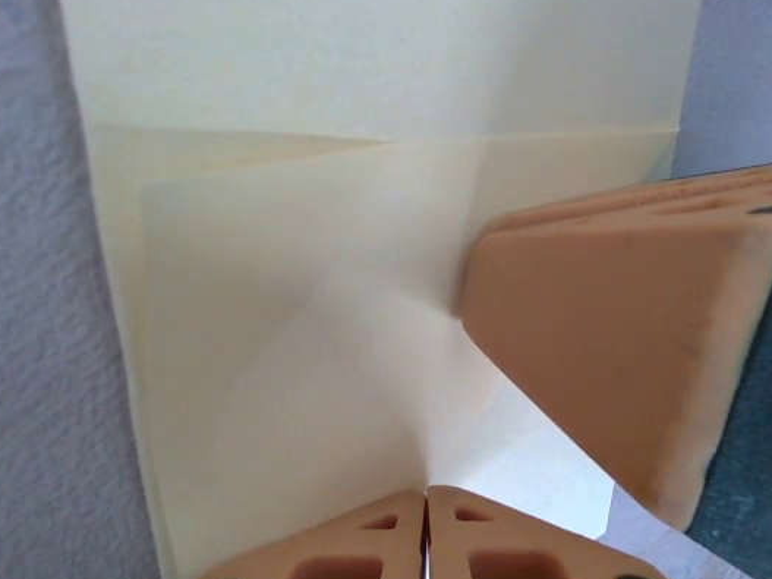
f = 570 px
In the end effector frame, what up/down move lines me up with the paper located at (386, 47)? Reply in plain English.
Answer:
According to the wrist camera, the paper located at (386, 47) sits relative to the claw's center line at 70mm up.
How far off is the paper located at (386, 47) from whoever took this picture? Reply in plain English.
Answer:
Seen from the camera, the paper located at (386, 47) lies at a depth of 66mm.
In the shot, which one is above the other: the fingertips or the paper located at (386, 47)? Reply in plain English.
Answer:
The paper located at (386, 47) appears above the fingertips in the shot.
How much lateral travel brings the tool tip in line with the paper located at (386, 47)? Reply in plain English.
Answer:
Measured sideways from the fingers, the position of the paper located at (386, 47) is 4mm to the left.
